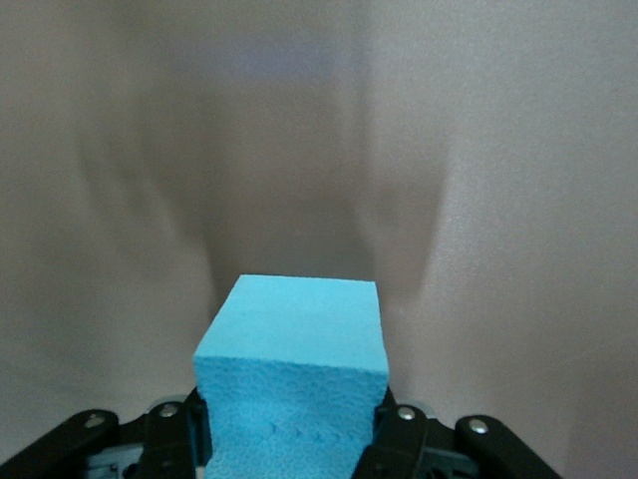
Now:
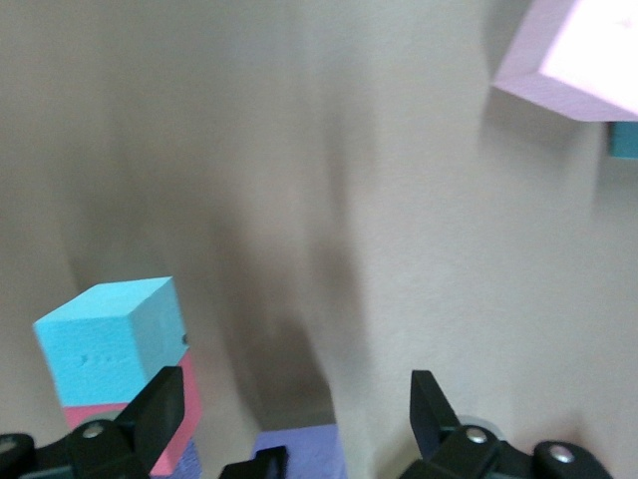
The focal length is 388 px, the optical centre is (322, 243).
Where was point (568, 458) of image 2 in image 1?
on the gripper
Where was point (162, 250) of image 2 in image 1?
[372, 242]
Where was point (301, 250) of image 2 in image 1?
[620, 275]
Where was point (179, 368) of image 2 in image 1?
on the gripper
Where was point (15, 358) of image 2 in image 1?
[99, 363]
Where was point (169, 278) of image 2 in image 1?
[372, 288]
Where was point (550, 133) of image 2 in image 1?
out of view
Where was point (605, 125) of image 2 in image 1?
out of view
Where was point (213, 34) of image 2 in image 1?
out of view
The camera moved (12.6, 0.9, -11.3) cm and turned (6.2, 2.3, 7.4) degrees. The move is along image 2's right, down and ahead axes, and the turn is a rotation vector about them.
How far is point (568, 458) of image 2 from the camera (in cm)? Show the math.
Same point in image 1: it moves with the camera, so can't triangulate
Estimated depth ≈ 9.3 cm
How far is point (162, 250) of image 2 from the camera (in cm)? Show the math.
Same point in image 1: (372, 242)
Lens distortion: small
Without the rotation = (372, 242) rotated by (-6.2, -2.3, -7.4) degrees = (359, 278)
Parallax in x = 359 - 162 = 197 px
Pixels from centre = 359 - 322 = 37 px
Depth = (focal length · move right - pixels from centre · move ahead) / parallax = (388 · 12.6 - 37 · (-11.3)) / 197 = (4888.8 - (-418.1)) / 197 = 5306.9 / 197 = 26.9 cm
